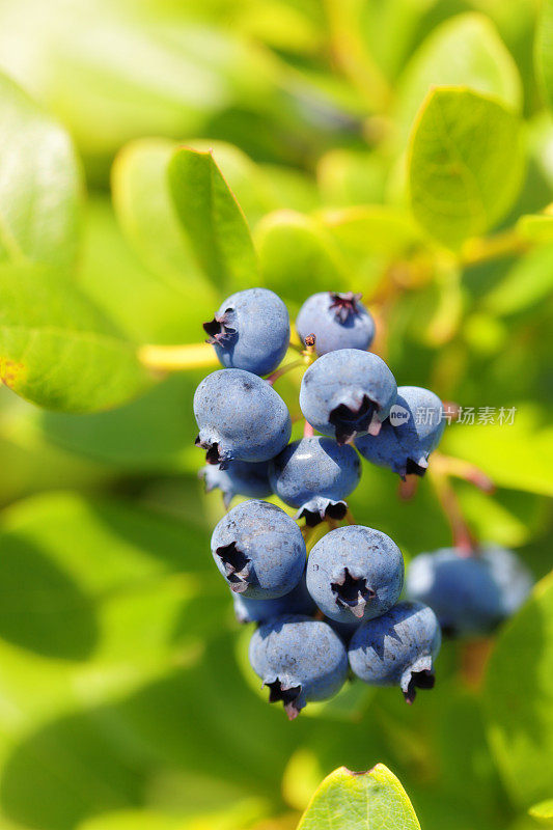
Distance from camera: which is greater, the blueberry cluster located at <319, 481> or the green leaf located at <463, 164>? Return JSON.

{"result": "green leaf"}

Camera-to-stem located at <453, 514> range (inches)? Return JSON.

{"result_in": 8.5}

depth of the spot at <160, 95> relative to the spot at <153, 371>, how much more
Give it in inches. Return JSON.

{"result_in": 2.9}

Is it the spot at <288, 156> or the spot at <243, 535> that's closer to the camera? Return JSON.

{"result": "spot at <243, 535>"}

